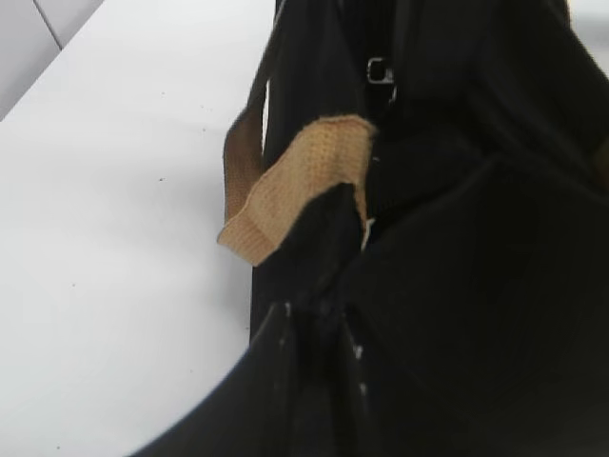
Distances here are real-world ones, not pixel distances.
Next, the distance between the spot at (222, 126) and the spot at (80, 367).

0.201 m

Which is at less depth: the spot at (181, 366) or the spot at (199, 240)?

The spot at (181, 366)

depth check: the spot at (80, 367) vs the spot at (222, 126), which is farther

The spot at (222, 126)

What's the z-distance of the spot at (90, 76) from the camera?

0.426 m

